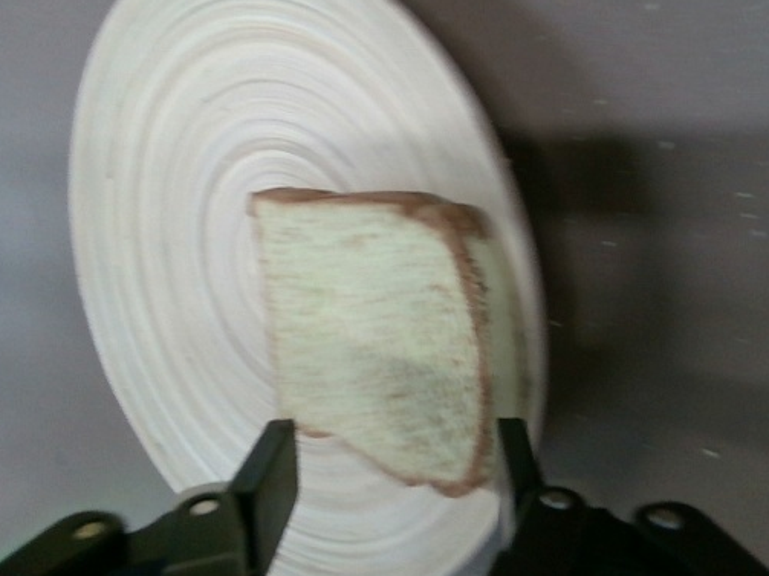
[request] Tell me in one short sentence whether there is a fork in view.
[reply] No, there is no fork in view.
[request] Report the toast at <376, 338>'s offset above or below the gripper's aim line in the gripper's frame. (in m) No need to be exact.
[reply] up by 0.01
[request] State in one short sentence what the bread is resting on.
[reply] The bread is on a round, whitish plate with a ring pattern.
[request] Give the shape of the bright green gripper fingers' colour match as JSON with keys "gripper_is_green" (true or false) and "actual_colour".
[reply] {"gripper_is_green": false, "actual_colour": "black"}
[request] Where's the toast at <376, 338> relative to the claw, left or right?
[reply] left
[request] Before grasping the plate at <201, 153>, what lateral and vertical alignment move is needed? (in m) No need to be exact.
[reply] left by 0.11 / up by 0.08
